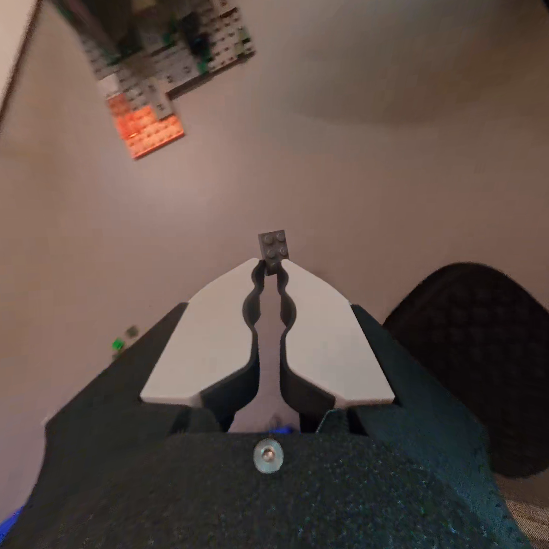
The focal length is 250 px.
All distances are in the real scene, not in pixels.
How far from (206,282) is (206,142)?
4.68 inches

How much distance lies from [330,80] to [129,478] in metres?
0.27

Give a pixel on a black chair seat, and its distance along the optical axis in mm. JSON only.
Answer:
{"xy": [481, 364], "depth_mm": 203}

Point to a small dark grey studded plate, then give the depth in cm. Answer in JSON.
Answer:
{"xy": [274, 244], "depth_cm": 15.4}

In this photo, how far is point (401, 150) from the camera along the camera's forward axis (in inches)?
8.41

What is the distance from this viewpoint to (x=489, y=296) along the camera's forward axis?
20.0 centimetres

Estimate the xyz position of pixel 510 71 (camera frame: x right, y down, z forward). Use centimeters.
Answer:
(18.7, -16.0, 20.7)

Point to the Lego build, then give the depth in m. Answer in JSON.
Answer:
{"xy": [166, 66], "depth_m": 0.210}

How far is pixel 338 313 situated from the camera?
0.09 m

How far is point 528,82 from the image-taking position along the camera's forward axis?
0.679 feet

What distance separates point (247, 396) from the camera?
72 millimetres

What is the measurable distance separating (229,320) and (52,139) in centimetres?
25.9

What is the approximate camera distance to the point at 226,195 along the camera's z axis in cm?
22.1

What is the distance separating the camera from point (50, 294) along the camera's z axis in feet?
0.75

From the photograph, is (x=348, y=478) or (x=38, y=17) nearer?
(x=348, y=478)

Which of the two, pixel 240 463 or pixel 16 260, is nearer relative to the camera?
pixel 240 463

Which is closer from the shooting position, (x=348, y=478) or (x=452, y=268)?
(x=348, y=478)

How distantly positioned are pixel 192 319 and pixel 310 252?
15.2 cm

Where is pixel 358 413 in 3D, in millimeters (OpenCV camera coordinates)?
(20, 33, 60)

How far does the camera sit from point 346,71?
0.21 metres
